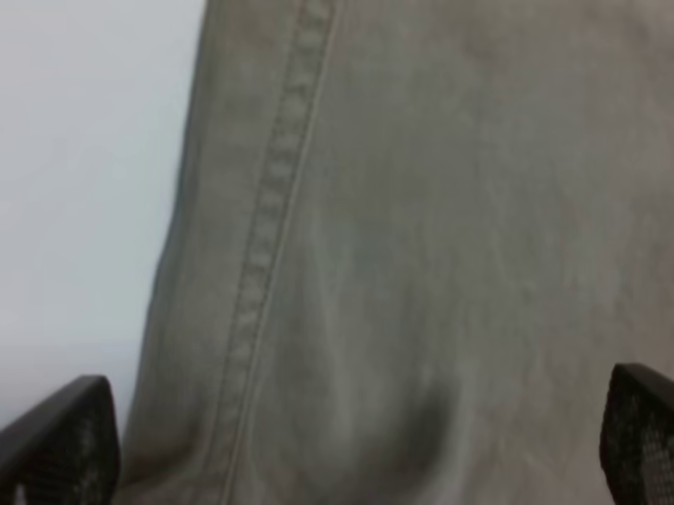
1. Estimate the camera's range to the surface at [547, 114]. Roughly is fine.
15 centimeters
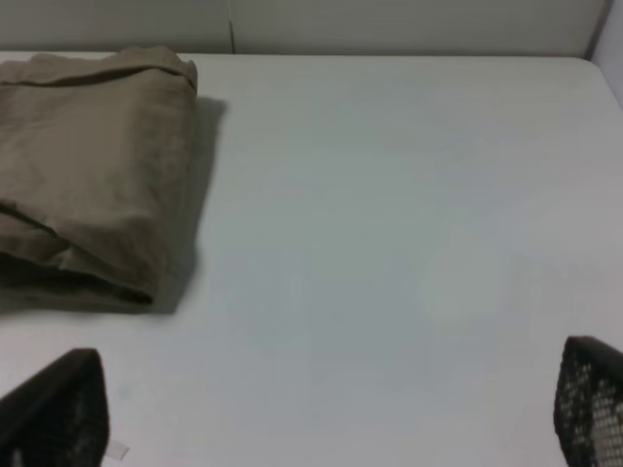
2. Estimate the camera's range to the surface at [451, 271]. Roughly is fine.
46 centimeters
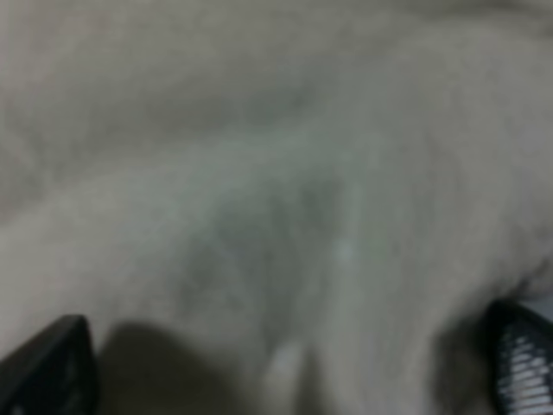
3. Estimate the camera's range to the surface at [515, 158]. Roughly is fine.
12 centimeters
